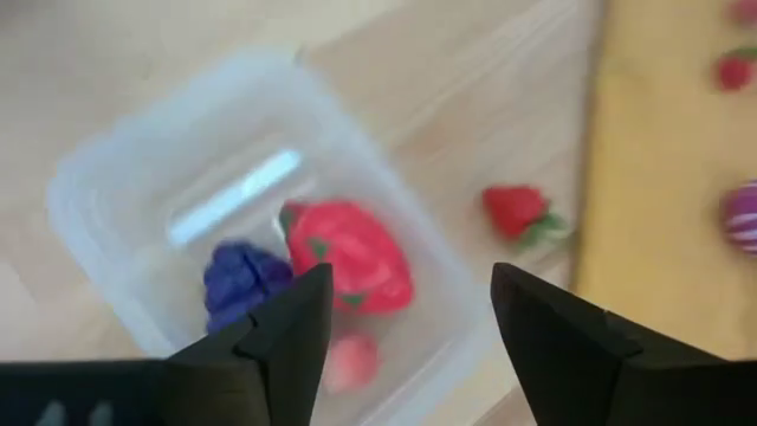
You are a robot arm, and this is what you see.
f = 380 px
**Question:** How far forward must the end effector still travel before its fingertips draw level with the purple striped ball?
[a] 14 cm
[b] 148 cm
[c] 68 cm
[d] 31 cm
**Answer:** a

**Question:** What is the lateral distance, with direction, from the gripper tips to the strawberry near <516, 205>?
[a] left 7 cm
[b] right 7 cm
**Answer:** b

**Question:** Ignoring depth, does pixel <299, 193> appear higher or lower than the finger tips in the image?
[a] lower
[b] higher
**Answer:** b

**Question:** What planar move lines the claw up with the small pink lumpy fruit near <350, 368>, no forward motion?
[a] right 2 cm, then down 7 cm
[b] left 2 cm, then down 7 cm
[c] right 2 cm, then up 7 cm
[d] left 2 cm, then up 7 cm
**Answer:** b

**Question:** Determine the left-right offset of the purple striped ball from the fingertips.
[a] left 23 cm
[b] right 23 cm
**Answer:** b

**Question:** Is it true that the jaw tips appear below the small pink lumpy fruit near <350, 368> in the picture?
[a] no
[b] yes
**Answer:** a

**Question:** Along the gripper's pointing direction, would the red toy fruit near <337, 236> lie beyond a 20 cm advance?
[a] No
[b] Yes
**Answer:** a

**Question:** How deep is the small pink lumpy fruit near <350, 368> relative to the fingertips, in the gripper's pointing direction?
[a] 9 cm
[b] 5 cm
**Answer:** b

